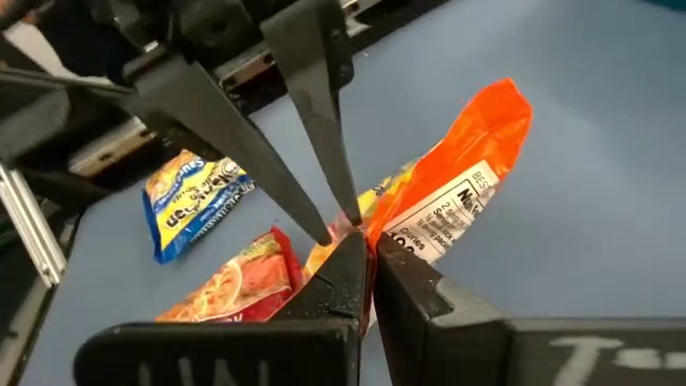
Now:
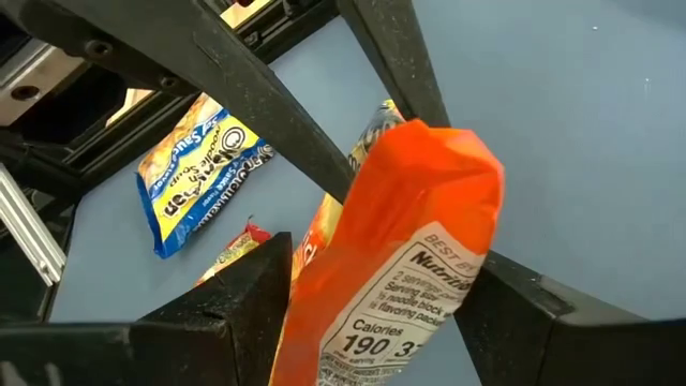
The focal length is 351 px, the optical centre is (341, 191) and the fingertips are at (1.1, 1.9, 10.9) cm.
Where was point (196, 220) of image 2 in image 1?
[193, 233]
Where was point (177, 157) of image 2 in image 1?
[181, 177]
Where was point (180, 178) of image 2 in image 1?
[182, 196]
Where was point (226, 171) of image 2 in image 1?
[223, 192]
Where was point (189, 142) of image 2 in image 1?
[193, 165]
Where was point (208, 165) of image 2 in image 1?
[207, 186]
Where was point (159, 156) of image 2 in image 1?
[165, 175]
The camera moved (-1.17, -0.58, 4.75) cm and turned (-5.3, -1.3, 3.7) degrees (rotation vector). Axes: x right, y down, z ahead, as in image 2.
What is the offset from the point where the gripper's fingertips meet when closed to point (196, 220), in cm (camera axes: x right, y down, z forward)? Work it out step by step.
In image 1: (193, 233)
Lens distortion: small, but the point shifts too little to triangulate reliably
Estimated depth ≈ 26.0 cm
Right of the camera = (x - centre x) * depth / focal length = (196 - 341) * 26.0 / 351 = -10.7 cm
Down from the camera = (y - centre y) * depth / focal length = (220 - 191) * 26.0 / 351 = 2.1 cm
Offset = (right, down, depth) - fingertips = (-10.7, 2.1, 26.0) - (1.1, 1.9, 10.9) = (-11.8, 0.2, 15.1) cm
Between the fingers? no
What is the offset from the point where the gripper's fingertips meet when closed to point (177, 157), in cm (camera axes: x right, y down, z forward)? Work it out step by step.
In image 1: (181, 177)
Lens distortion: small
Corrected for the turn = (181, 177) rotated by (5.3, 1.3, -3.7) degrees = (188, 155)
Shift in x = 188 - 177 = 11 px
Pixels from centre = 188 - 341 = -153 px
Depth = (focal length * move right - pixels from centre * move ahead) / shift = (351 * (-1.17) - (-153) * 4.75) / 11 = (-410.67 - (-726.75)) / 11 = 316.08 / 11 = 28.7 cm
Right of the camera ≈ -13.6 cm
Down from the camera ≈ -2.8 cm
Offset = (right, down, depth) - fingertips = (-13.6, -2.8, 28.7) - (1.1, 1.9, 10.9) = (-14.7, -4.7, 17.8) cm
Between the fingers? no
